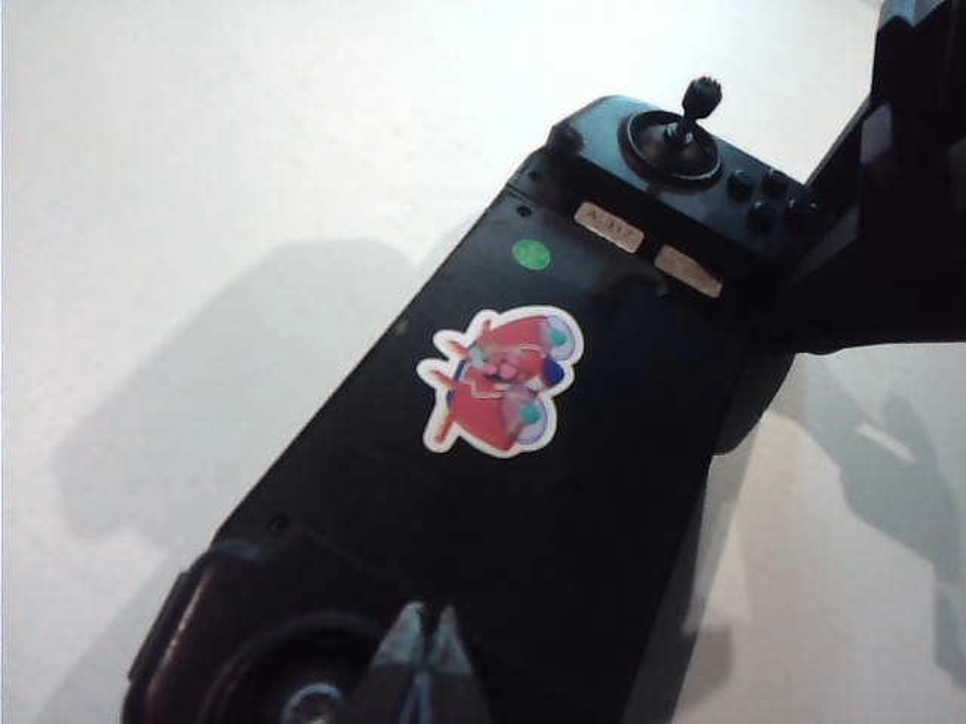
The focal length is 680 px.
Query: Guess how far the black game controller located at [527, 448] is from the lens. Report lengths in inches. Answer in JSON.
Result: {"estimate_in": 5.5}
